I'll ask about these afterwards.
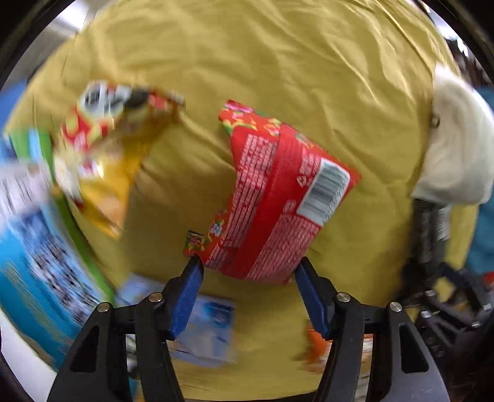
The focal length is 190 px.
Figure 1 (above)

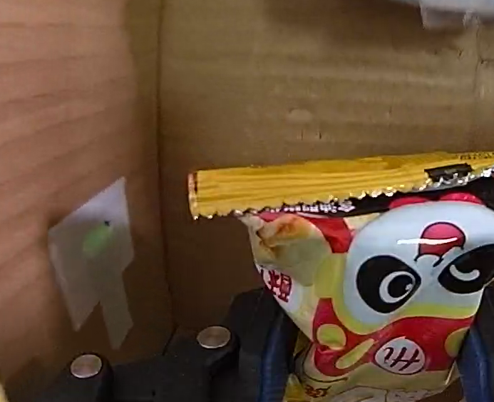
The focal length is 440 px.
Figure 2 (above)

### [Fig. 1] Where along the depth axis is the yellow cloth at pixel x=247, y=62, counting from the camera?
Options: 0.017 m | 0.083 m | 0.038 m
0.083 m

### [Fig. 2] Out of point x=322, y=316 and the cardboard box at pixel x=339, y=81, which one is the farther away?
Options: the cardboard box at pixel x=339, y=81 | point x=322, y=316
the cardboard box at pixel x=339, y=81

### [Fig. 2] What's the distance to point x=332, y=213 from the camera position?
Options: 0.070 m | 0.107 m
0.070 m

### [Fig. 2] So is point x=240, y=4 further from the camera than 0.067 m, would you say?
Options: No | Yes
Yes

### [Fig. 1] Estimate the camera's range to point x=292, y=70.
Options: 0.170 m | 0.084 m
0.084 m

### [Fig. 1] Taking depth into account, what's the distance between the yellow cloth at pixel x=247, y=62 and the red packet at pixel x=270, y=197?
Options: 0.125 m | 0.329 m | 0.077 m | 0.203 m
0.077 m

